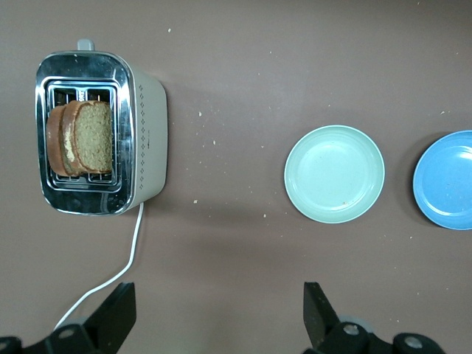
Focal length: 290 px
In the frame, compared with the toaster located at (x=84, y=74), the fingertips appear lower.
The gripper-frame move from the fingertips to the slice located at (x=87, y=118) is 206 mm left, 129 mm up and 253 mm forward.
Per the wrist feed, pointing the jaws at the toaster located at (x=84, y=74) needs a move up.
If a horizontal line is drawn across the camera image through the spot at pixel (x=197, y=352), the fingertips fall above it.
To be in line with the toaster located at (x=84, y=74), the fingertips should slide 216 mm left.
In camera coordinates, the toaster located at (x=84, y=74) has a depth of 415 mm.
